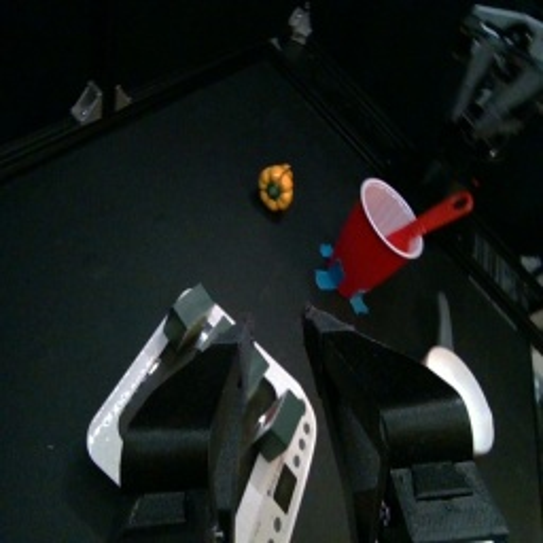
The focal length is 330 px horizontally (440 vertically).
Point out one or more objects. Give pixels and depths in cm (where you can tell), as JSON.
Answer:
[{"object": "stove", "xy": [215, 414]}, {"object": "small orange toy", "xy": [276, 189], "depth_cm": 49.2}]

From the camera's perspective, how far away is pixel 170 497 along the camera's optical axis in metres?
0.069

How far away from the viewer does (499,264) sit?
0.793m

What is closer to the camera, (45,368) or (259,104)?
(45,368)

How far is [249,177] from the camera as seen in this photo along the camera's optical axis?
1.722 ft

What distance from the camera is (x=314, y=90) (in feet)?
2.370

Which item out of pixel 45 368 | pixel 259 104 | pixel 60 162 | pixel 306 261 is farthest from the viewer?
pixel 259 104

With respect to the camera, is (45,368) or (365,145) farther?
(365,145)

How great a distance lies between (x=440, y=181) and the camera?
2.189 feet

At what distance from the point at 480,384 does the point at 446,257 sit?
0.209m

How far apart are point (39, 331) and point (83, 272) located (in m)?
0.061

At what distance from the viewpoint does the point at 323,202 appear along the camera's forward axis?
58.3 cm

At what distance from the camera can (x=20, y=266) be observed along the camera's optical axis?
32.0cm

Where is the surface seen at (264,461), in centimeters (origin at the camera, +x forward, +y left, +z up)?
(30.0, 0.7, -12.7)

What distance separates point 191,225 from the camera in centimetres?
43.3

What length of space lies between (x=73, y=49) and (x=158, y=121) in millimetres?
136

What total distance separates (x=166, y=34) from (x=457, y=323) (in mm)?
608

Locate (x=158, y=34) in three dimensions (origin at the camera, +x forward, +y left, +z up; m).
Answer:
(0.469, 0.162, 0.256)
